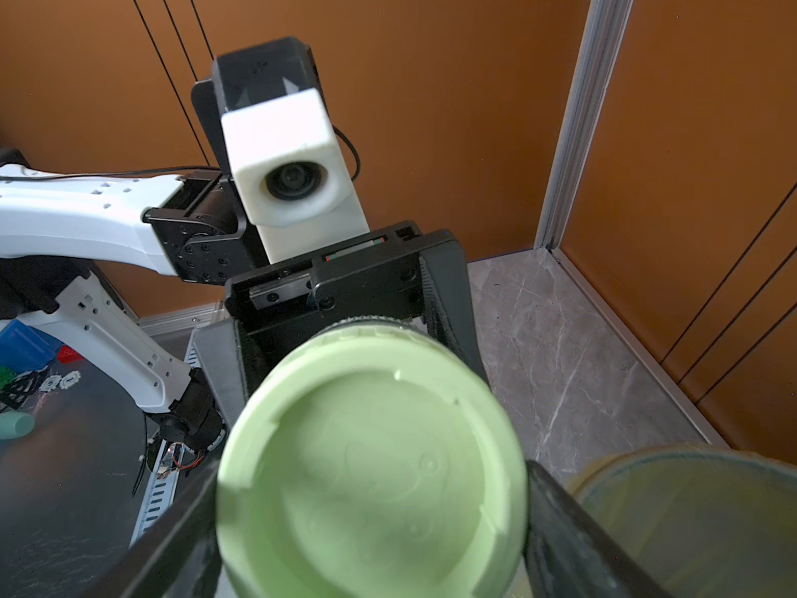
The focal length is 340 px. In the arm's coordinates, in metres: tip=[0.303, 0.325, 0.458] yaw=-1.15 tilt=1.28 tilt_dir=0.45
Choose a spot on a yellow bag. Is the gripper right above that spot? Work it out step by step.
Yellow bag: pixel (722, 517)
Spot straight below the gripper: (376, 480)
Error right in the picture ≈ 0.236 m
Error up in the picture ≈ 0.042 m, ignoring height (the point only appears below the landing spot because of the viewpoint)
Picture right, in the arm's axes = (cos(yaw), sin(yaw)) = (cos(-1.15), sin(-1.15)) = (0.408, -0.913)
Picture up, in the arm's axes = (-sin(yaw), cos(yaw)) = (0.913, 0.408)
Move = error right × picture right + error up × picture up = 0.236 × (0.408, -0.913) + 0.042 × (0.913, 0.408) = (0.135, -0.198) m
Target = tip + move = (0.303, 0.325) + (0.135, -0.198) = (0.438, 0.127) m
Length of the move = √(0.135² + (-0.198)²) = 0.240 m
Lined up (within 0.02 m)? 0.240 ≥ 0.02, so no
